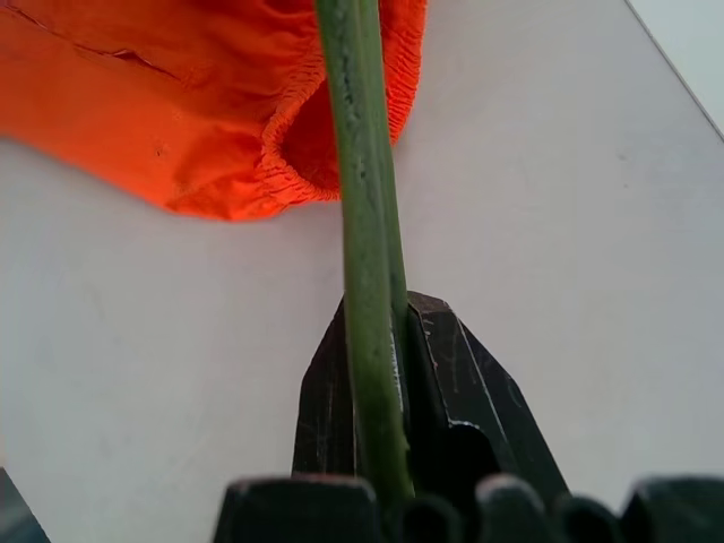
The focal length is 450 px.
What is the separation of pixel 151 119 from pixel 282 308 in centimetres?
8.9

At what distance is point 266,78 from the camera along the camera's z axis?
16.5cm

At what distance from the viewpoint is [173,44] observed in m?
0.167

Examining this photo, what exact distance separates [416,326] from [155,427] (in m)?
0.142

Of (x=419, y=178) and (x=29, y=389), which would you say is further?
(x=419, y=178)

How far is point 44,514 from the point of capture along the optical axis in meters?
0.152

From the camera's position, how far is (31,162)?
0.587 ft

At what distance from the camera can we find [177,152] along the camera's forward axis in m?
0.165

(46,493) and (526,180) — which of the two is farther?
(526,180)

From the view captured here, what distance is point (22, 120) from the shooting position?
0.525 ft

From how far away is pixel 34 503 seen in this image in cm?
15.2

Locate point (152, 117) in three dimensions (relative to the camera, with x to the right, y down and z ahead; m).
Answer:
(-0.076, -0.057, 0.164)

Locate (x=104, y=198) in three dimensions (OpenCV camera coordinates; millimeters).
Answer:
(-104, -30, 183)

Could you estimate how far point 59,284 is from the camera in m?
0.171
